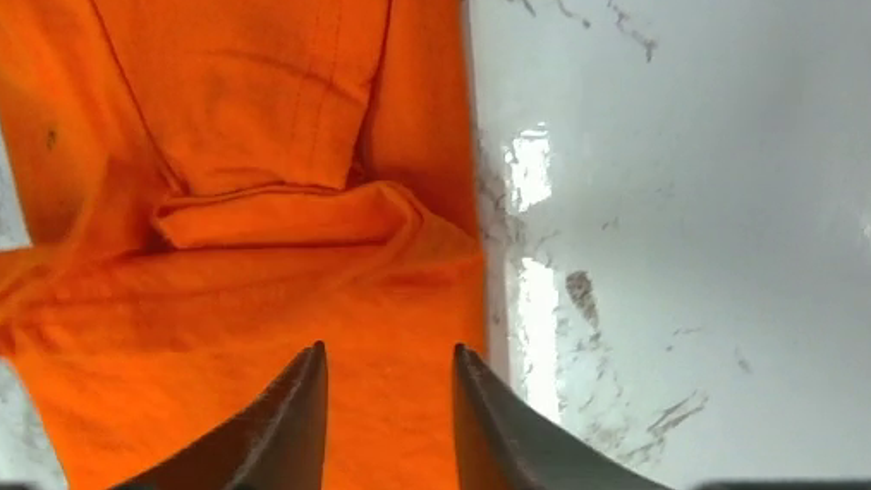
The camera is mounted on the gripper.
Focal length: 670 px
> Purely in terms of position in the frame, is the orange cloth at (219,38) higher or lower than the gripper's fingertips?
Higher.
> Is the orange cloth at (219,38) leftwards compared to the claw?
Yes.
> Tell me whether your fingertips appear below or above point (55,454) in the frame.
Above.
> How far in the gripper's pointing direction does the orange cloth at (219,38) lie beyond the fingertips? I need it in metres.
0.094 m.
